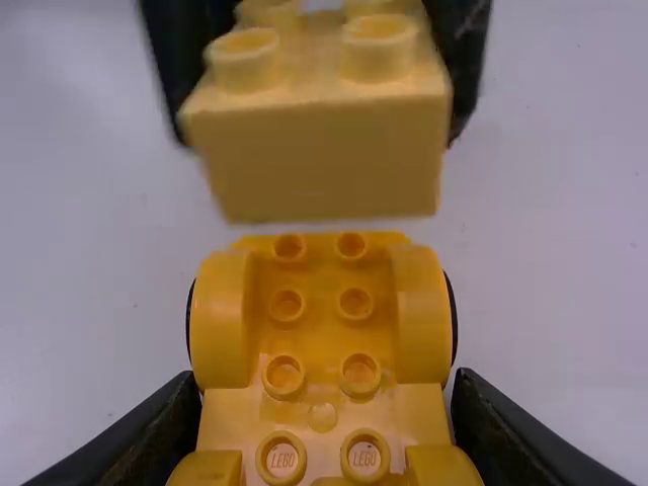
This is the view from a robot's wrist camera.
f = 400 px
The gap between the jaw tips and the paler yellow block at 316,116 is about 7 centimetres.
